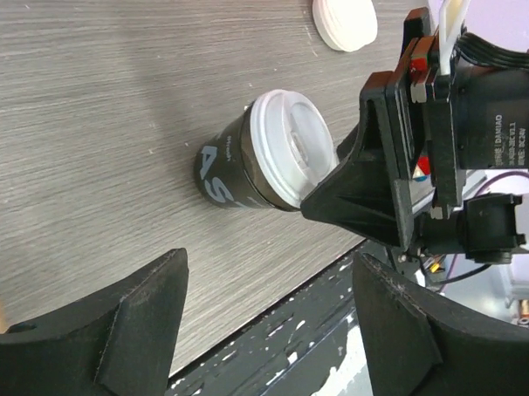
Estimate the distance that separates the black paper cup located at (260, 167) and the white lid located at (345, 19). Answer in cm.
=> about 30.3 centimetres
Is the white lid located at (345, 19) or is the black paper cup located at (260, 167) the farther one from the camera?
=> the white lid
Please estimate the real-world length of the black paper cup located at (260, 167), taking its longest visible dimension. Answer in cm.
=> about 11.5 centimetres
